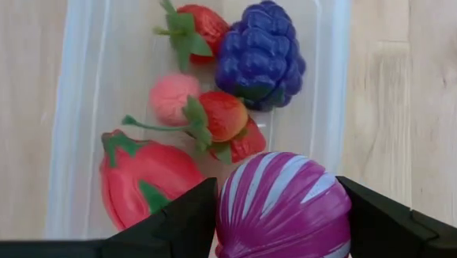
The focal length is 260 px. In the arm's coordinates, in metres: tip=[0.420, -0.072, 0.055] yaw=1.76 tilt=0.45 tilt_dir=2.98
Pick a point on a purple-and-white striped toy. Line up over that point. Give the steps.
Purple-and-white striped toy: pixel (285, 202)
Where the gripper would land: (275, 188)
Error right in the picture ≈ -0.004 m
Error up in the picture ≈ -0.002 m
Picture right, in the arm's axes = (cos(yaw), sin(yaw)) = (cos(1.76), sin(1.76)) = (-0.188, 0.982)
Picture up, in the arm's axes = (-sin(yaw), cos(yaw)) = (-0.982, -0.188)
Move = error right × picture right + error up × picture up = -0.004 × (-0.188, 0.982) + (-0.002) × (-0.982, -0.188) = (0.003, -0.004) m
Target = tip + move = (0.420, -0.072) + (0.003, -0.004) = (0.423, -0.076) m
Length of the move = √(0.003² + (-0.004)²) = 0.005 m
Lined up before moving (within 0.02 m)? 0.005 < 0.02, so yes
